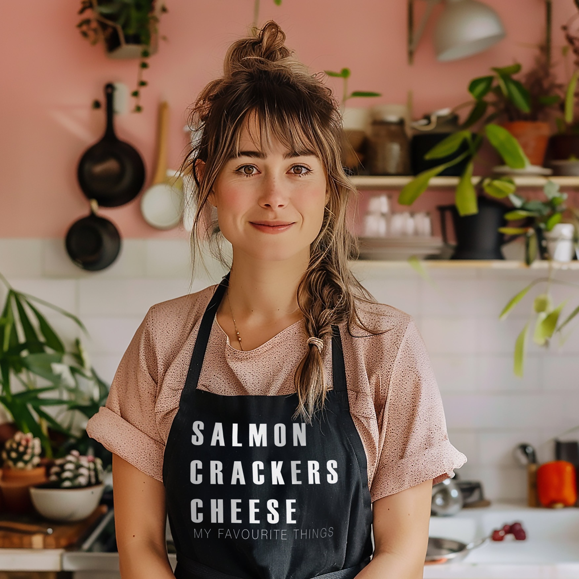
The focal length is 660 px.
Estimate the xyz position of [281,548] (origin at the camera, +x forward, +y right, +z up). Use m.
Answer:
(1.05, -0.01, -0.41)

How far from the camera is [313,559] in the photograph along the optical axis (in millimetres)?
1061

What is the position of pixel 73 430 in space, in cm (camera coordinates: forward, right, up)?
(226, -73, -48)

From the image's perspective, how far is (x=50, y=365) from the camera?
2020 millimetres

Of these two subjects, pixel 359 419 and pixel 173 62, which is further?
pixel 173 62

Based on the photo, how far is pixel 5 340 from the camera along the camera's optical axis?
6.95 feet

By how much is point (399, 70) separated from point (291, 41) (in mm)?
391

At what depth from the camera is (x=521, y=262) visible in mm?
2098

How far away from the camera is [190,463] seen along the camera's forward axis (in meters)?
1.09

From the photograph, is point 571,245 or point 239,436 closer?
point 239,436

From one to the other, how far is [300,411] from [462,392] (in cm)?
139

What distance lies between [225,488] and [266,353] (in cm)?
23

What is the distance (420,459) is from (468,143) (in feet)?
4.40

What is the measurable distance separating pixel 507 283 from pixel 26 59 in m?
1.86

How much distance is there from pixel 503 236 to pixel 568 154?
334mm

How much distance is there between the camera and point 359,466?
3.54 ft

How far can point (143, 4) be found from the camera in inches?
86.5

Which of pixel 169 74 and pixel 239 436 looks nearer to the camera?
pixel 239 436

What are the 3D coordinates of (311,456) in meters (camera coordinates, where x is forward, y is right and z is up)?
(1.07, 0.04, -0.27)

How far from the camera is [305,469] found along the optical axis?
1069mm

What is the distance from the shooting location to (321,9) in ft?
7.59
